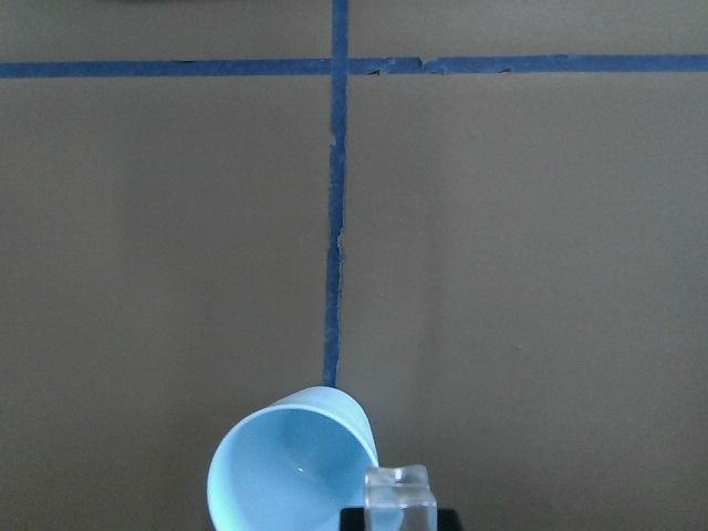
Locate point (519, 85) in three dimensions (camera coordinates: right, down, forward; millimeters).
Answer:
(95, -103, 296)

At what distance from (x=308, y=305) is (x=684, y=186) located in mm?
225

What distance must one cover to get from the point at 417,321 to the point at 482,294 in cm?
4.1

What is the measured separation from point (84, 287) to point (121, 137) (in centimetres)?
9.5

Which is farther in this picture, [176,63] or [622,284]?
[176,63]

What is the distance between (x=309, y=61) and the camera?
30.7 centimetres

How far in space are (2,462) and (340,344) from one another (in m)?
0.228

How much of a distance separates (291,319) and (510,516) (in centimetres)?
17.0

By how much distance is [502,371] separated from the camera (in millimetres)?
295

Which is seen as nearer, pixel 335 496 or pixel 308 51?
pixel 335 496

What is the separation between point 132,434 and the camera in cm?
31.4

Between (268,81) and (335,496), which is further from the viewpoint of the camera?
(268,81)

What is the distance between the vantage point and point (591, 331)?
29.1 centimetres

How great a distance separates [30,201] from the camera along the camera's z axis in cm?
32.1

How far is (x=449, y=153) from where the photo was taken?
11.78 inches

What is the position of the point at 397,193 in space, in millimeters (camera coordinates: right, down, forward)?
(25, -42, 302)

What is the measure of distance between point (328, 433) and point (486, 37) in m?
0.248

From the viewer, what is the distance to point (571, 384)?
29.2 centimetres

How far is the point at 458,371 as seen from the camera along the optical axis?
297 millimetres

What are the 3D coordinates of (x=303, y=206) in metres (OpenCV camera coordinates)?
(-0.031, -0.035, 0.306)

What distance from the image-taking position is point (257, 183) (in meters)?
0.309
